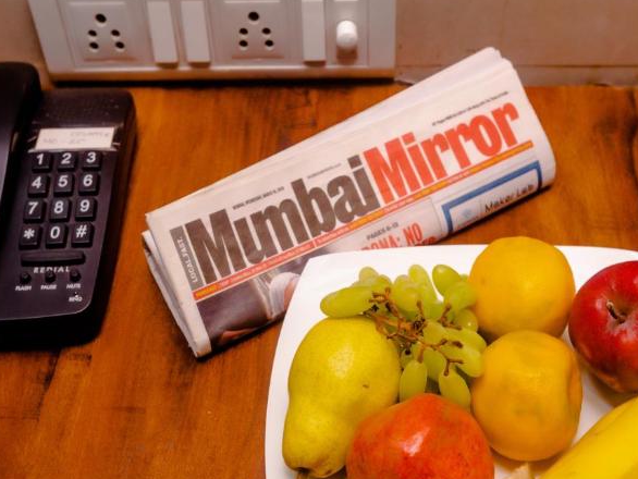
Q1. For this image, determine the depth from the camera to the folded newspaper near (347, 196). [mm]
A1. 808

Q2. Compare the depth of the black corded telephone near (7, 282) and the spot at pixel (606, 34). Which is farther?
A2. spot at pixel (606, 34)

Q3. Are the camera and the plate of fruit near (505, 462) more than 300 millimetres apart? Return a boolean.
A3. true

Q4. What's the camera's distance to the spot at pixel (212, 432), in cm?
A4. 74.6

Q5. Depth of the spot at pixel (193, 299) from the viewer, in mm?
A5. 771

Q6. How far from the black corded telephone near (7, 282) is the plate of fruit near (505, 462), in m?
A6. 0.331

